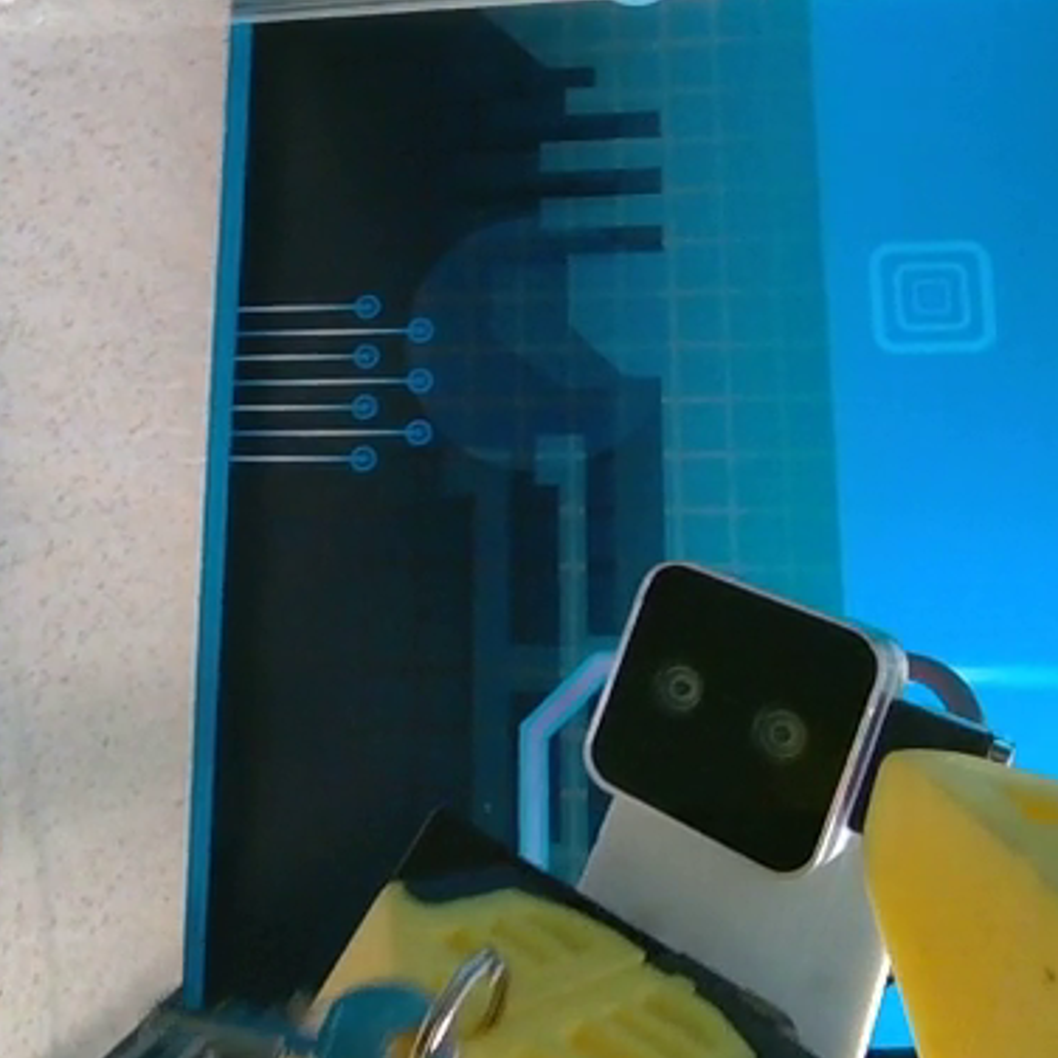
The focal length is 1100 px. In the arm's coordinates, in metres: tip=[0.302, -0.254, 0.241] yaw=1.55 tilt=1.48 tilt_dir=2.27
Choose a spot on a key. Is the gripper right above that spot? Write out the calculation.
Key: pixel (437, 1017)
Spot straight below the gripper: left of the picture
Offset right in the picture ≈ 0.021 m
Offset up in the picture ≈ -0.023 m
Picture right, in the arm's axes = (cos(yaw), sin(yaw)) = (cos(1.55), sin(1.55)) = (0.021, 1.000)
Picture up, in the arm's axes = (-sin(yaw), cos(yaw)) = (-1.000, 0.021)
Move = offset right · picture right + offset up · picture up = 0.021 · (0.021, 1.000) + (-0.023) · (-1.000, 0.021) = (0.023, 0.021) m
Target = tip + move = (0.302, -0.254) + (0.023, 0.021) = (0.325, -0.233) m
Length of the move = √(0.023² + 0.021²) = 0.031 m
Lined up (within 0.02 m)? 0.031 ≥ 0.02, so no
